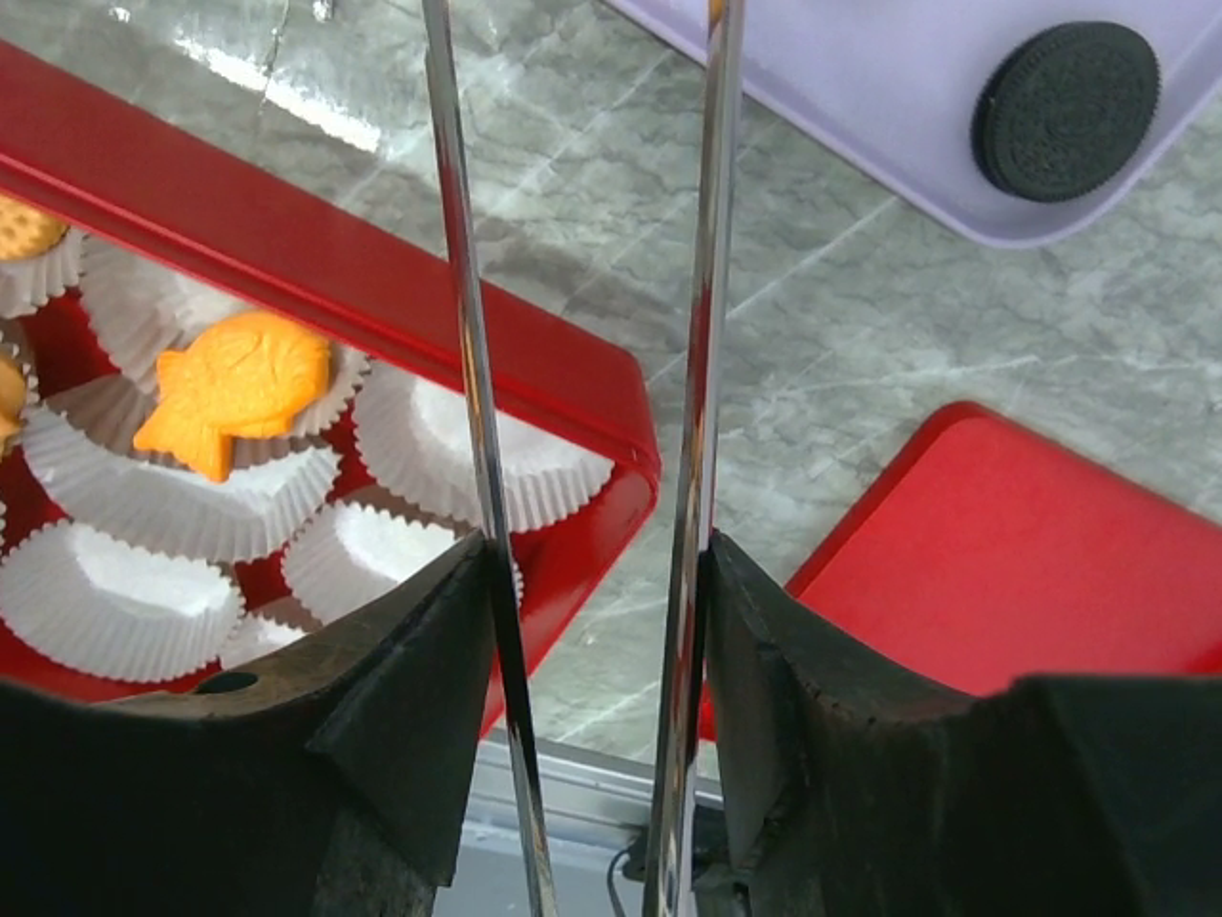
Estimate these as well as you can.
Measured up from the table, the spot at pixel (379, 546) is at 0.0cm.
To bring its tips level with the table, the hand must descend 11.1cm.
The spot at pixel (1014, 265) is 0.0cm above the table.
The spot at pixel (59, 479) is 2.2cm above the table.
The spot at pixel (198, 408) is 2.6cm above the table.
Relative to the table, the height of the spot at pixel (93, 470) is 1.7cm.
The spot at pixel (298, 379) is 2.3cm above the table.
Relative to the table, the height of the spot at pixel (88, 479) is 1.9cm.
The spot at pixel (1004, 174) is 1.5cm above the table.
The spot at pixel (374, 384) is 2.1cm above the table.
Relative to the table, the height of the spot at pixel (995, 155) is 1.5cm.
